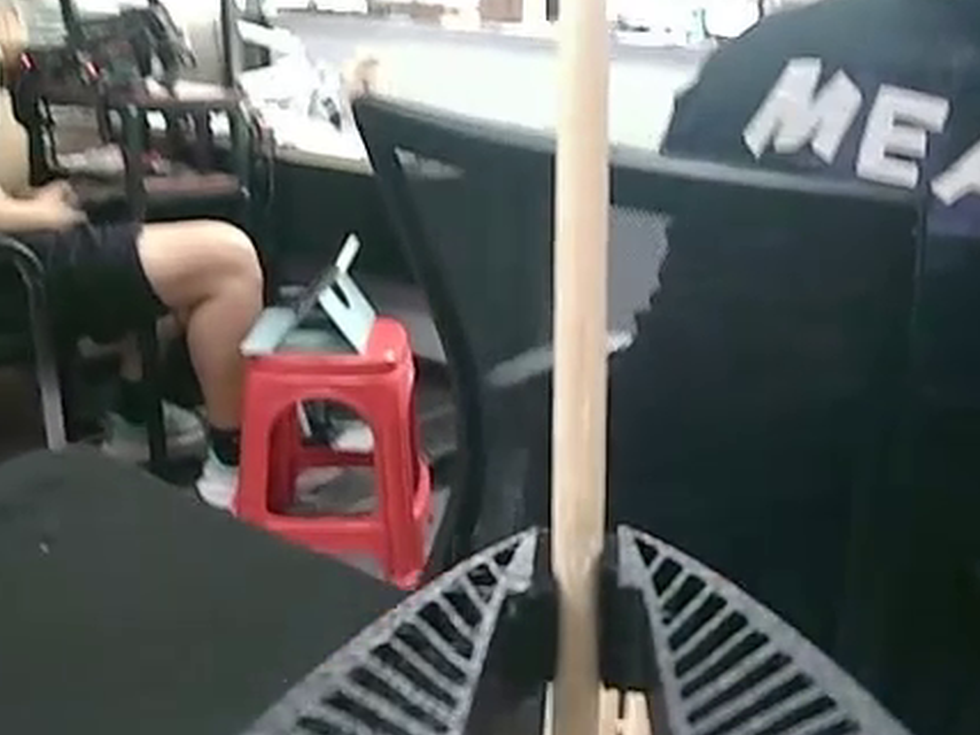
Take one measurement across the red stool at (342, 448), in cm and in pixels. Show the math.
Real span ≈ 26.0 cm
Edges: (241, 440), (417, 454)
Apparent span = sqrt((417 - 241)^2 + (454 - 440)^2) = 177 px
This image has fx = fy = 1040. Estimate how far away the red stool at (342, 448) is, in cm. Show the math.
Distance = focal length * real span / apparent span = 1040 * 26.0 / 177 = 152.8 cm
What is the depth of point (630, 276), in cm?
62.6
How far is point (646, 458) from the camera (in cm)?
68.0
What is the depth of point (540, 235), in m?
0.646
